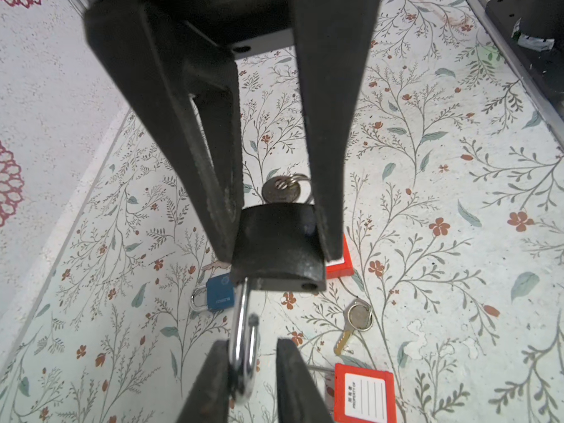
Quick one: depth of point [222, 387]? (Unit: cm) 7.3 cm
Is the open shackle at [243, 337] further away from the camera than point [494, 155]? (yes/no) no
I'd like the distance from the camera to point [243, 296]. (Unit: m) 0.094 m
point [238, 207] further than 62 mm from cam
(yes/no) yes
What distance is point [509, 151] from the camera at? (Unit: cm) 31.8 cm
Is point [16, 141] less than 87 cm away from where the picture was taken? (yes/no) yes
